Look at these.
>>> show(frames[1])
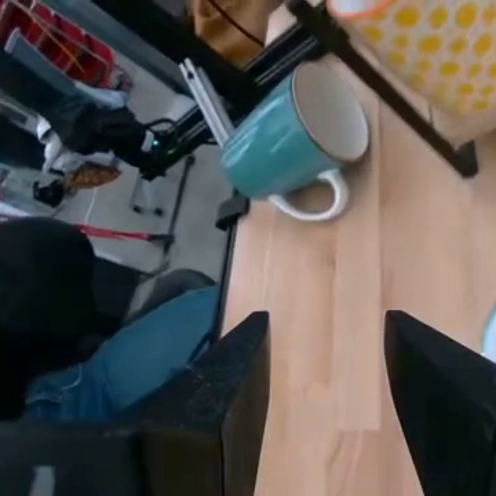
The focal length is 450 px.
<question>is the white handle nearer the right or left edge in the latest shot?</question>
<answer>right</answer>
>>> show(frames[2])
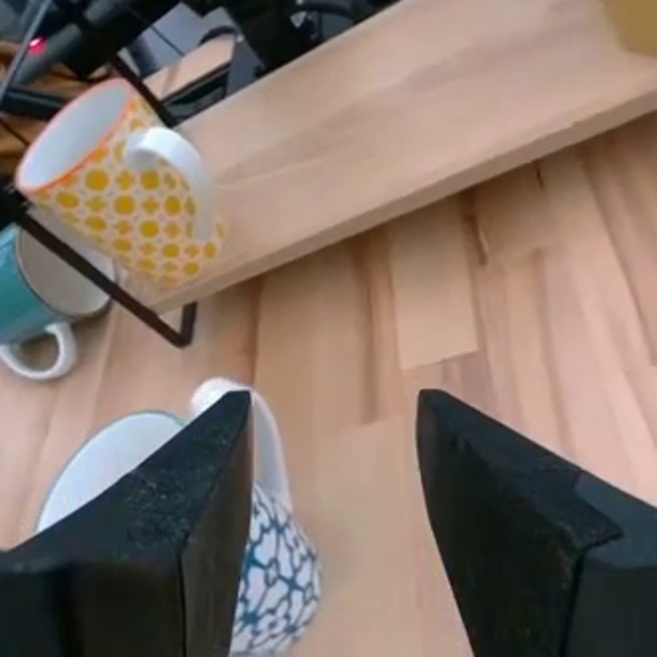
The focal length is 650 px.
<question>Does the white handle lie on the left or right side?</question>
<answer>left</answer>
